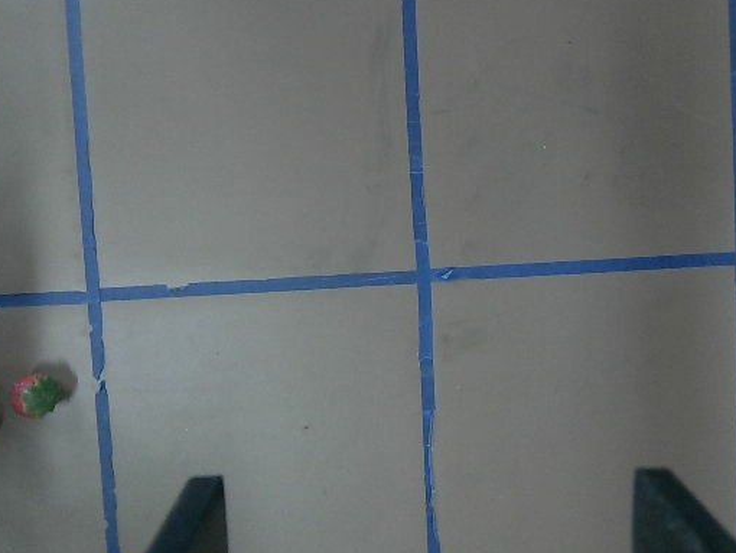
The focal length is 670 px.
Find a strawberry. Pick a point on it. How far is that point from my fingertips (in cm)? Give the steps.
Where the fingertips would meet: at (425, 487), depth ~ 16.0 cm
Strawberry: at (36, 394), depth ~ 46.8 cm
Ahead = object depth - fingertip depth = 46.8 - 16.0 = 30.8 cm
Right of the fingertips ~ -24.8 cm
Down from the fingertips ~ 4.6 cm
Distance = sqrt(ahead**2 + right**2 + down**2) = sqrt(30.8**2 + (-24.8)**2 + 4.6**2) = 39.8 cm
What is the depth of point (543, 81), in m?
0.481
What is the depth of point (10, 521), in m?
0.502
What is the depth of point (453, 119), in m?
0.483
